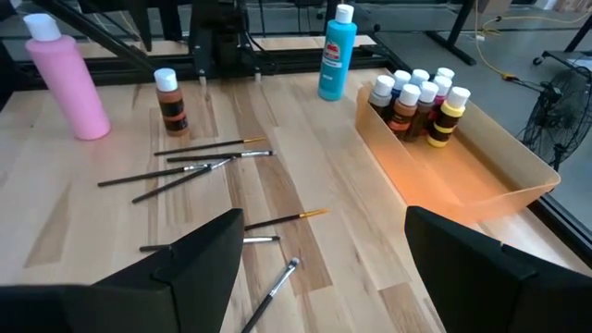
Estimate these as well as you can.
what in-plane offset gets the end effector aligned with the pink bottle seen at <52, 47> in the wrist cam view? left 303 millimeters and up 63 millimeters
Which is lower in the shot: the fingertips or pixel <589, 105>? the fingertips
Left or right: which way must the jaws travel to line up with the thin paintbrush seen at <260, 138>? left
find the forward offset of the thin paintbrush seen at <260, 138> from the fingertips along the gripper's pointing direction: 367 millimeters
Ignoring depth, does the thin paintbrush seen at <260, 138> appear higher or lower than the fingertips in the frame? higher
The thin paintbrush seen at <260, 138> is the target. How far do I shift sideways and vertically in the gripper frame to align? left 78 millimeters and down 71 millimeters
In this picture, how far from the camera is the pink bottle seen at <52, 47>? 345 millimeters
